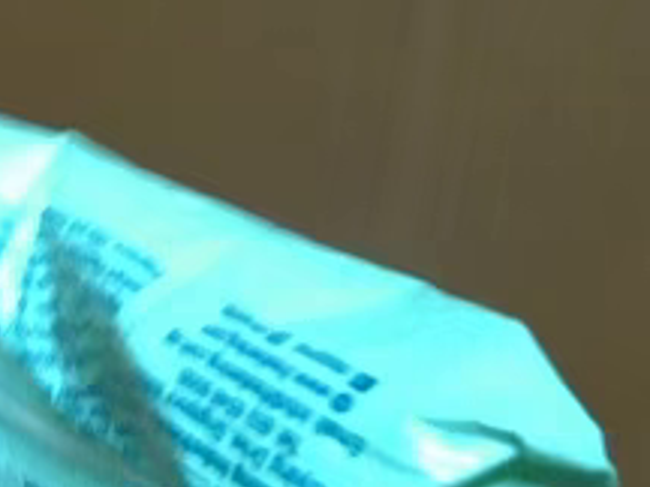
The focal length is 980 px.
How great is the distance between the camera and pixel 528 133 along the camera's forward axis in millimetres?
334

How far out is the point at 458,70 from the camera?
32.9 cm

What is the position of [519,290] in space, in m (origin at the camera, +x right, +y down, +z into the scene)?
(0.074, 0.017, 0.373)

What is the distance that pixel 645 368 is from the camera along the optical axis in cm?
37.6

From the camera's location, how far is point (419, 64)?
1.089 feet

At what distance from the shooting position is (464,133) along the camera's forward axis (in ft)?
1.12

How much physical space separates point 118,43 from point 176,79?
26 mm

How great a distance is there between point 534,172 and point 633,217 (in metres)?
0.04

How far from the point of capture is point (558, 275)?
364 mm

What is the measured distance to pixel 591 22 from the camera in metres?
0.30

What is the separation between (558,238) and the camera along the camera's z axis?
35.5 cm

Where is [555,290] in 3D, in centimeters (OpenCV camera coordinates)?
(8.6, 1.7, 36.8)

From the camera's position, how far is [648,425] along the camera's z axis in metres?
0.39

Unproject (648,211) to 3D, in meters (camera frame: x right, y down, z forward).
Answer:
(0.111, -0.011, 0.336)

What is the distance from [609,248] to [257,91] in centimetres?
14.0
